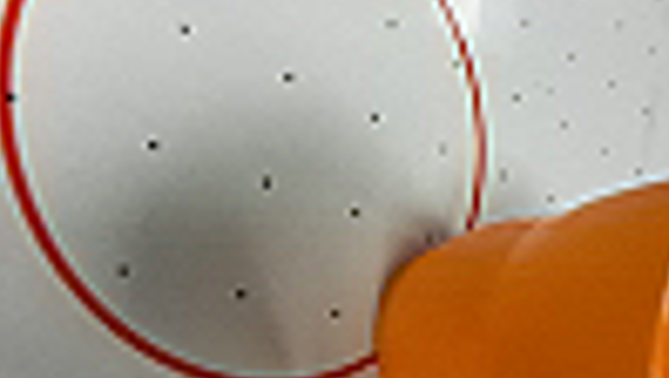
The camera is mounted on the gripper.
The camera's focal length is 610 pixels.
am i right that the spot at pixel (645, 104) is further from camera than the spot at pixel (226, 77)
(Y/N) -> Y
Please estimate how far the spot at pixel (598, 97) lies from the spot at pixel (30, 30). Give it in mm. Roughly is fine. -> about 178 mm
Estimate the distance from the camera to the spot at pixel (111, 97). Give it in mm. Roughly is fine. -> about 122 mm
